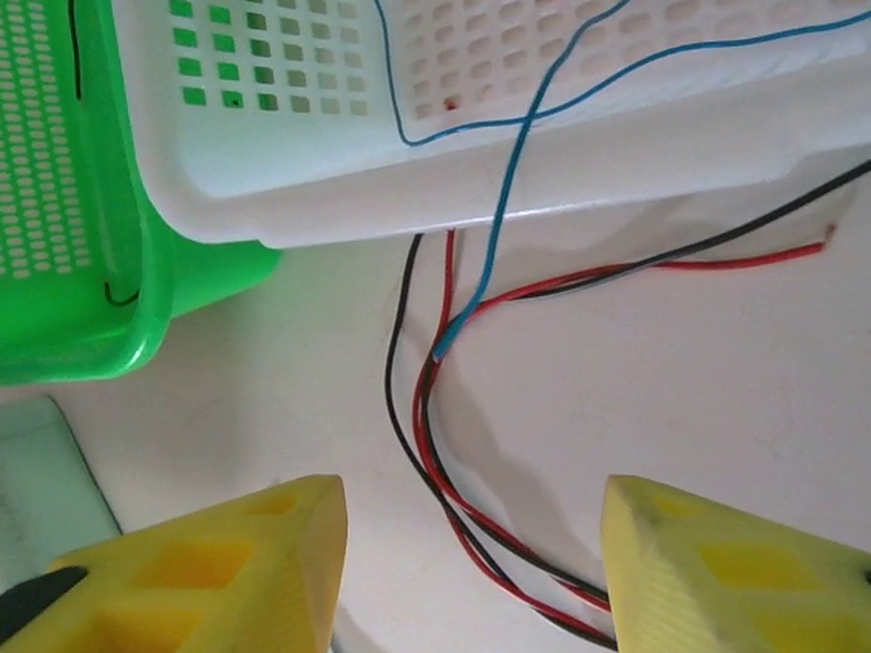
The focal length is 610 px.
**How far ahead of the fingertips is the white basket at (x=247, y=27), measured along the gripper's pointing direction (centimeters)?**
Approximately 18.3 centimeters.

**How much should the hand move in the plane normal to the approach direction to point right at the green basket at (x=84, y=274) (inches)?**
Move 10.7 inches to the left and 4.2 inches down.

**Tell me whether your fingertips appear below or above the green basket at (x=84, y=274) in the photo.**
The fingertips appear below the green basket at (x=84, y=274) in the photo.

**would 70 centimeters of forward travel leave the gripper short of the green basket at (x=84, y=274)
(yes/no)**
No

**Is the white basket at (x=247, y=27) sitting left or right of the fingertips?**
I'd say left.

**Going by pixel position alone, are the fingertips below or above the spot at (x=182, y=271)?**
The fingertips appear below the spot at (x=182, y=271) in the image.

